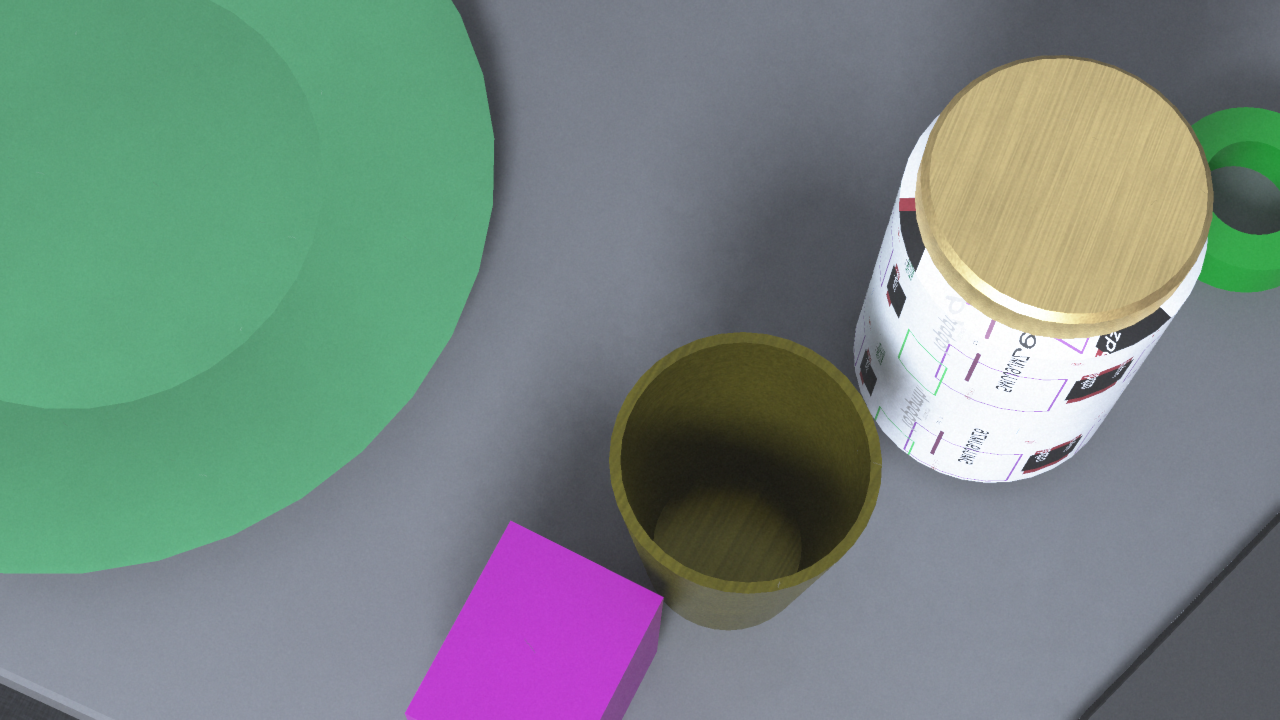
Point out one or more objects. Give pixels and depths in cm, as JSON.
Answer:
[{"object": "jar", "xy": [1030, 265], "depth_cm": 57.0}]

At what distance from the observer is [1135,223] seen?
574 millimetres

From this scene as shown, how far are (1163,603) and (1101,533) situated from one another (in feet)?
0.091

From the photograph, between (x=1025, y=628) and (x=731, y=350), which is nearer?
(x=731, y=350)

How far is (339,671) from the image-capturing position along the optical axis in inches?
26.36

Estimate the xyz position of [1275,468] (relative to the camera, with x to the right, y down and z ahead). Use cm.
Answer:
(19.5, 3.3, 69.6)

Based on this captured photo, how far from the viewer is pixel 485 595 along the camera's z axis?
0.608 metres

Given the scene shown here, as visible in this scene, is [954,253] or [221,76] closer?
[954,253]

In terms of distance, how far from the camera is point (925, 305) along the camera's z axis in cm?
59.5

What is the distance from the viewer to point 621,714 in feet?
2.153

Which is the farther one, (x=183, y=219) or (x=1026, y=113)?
(x=183, y=219)

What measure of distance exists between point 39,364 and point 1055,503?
1.030 feet

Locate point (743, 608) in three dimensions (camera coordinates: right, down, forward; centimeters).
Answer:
(2.8, 6.8, 62.0)

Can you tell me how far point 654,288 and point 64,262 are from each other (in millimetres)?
184

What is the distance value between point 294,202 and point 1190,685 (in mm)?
311

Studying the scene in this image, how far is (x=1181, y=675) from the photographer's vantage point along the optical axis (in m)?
0.666

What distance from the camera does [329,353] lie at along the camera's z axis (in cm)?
69.1

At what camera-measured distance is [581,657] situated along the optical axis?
603mm
